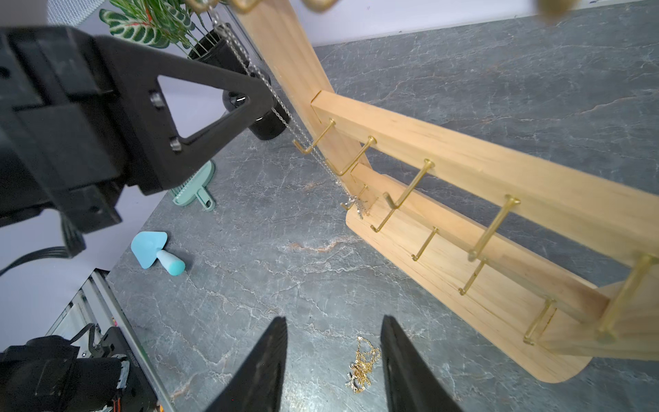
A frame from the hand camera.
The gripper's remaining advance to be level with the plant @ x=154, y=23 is 335 mm.
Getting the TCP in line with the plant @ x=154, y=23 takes 257 mm left and 152 mm up.
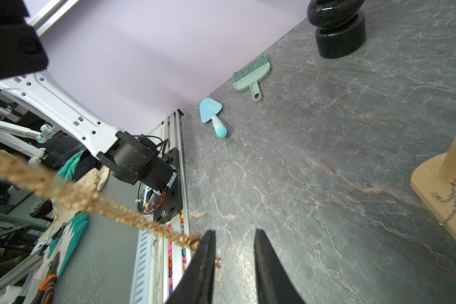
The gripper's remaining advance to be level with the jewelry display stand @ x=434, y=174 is 89 mm.
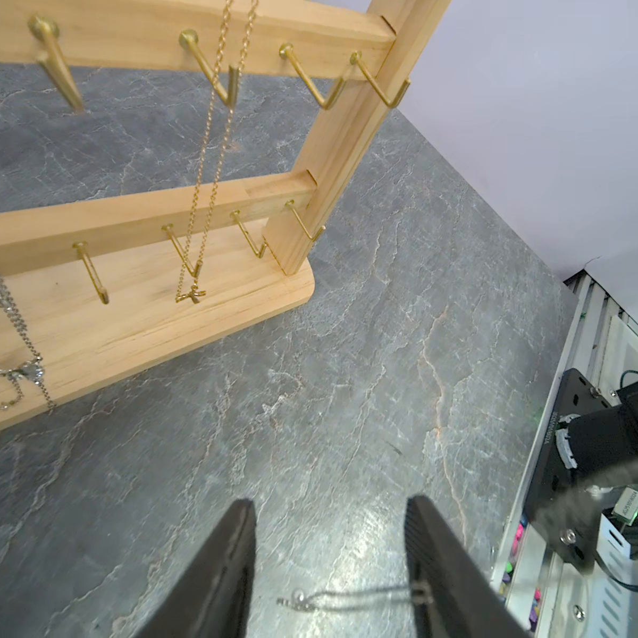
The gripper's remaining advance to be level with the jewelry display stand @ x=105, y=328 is 133 mm.
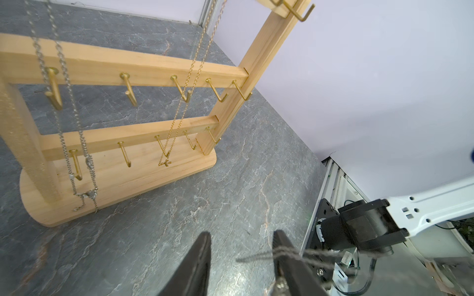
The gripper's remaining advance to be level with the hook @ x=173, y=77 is 108 mm.
